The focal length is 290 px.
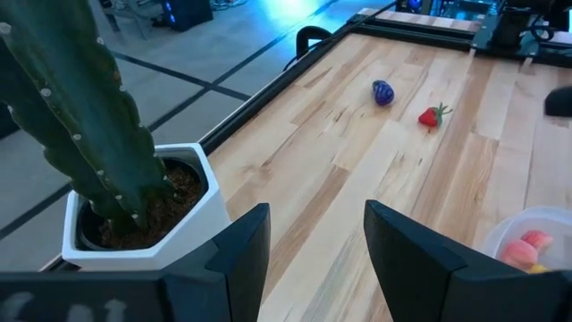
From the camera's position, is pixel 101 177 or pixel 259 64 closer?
pixel 101 177

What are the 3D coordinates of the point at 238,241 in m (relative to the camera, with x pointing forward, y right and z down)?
(0.072, -0.013, 0.019)

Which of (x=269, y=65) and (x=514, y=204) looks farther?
(x=269, y=65)

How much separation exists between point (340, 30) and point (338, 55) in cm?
10.9

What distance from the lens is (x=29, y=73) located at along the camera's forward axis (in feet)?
0.478

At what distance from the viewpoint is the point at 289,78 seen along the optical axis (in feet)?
2.125

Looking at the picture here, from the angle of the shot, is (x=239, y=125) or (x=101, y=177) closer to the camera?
(x=101, y=177)

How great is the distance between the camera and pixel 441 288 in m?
0.060

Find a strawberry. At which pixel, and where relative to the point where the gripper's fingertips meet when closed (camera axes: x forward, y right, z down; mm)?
(433, 114), offset (391, 241, -104)

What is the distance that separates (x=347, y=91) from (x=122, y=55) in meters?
3.105

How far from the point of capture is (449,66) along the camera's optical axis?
25.61 inches

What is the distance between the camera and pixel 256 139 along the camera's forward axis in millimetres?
521

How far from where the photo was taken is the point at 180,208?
0.880ft

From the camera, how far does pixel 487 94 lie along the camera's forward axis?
1.859ft

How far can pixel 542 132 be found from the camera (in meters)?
0.481

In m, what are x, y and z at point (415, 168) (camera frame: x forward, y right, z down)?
(0.447, 0.195, 0.007)

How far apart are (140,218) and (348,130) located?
37.7 centimetres

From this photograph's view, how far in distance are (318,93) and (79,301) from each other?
0.605m
